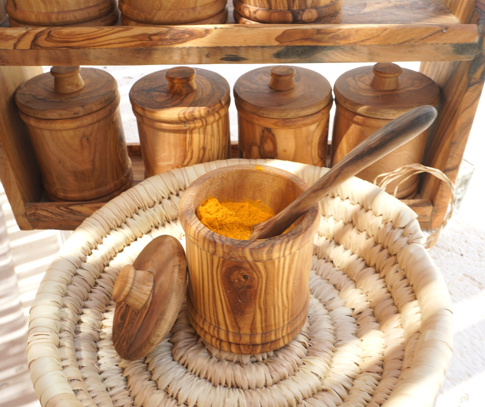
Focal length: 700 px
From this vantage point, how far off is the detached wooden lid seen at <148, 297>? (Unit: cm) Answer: Estimated at 35.4 centimetres.
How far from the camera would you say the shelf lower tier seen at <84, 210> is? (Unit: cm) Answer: Its depth is about 49.9 centimetres.
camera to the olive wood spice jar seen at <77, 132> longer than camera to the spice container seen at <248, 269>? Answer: yep
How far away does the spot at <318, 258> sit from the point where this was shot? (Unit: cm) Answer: It's about 44.0 centimetres away.
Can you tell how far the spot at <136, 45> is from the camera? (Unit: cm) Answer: Approximately 40.6 centimetres.
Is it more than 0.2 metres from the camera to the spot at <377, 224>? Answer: yep
